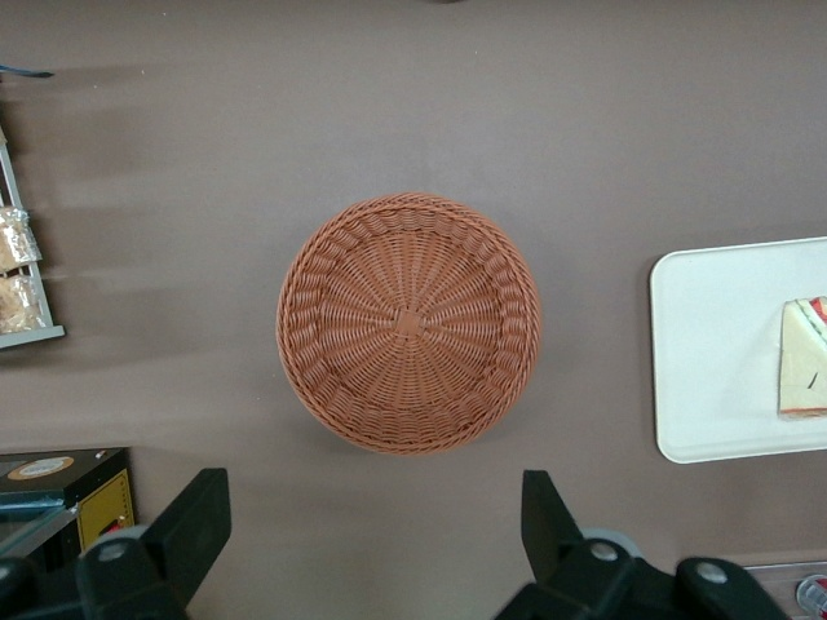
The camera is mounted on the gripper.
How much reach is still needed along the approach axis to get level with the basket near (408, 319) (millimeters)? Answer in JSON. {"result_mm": 435}
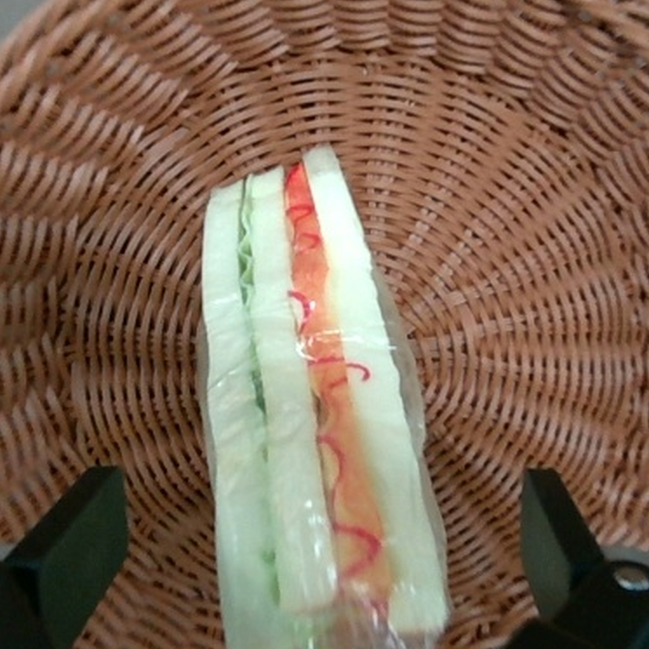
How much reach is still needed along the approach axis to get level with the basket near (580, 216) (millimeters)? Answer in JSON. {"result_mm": 97}
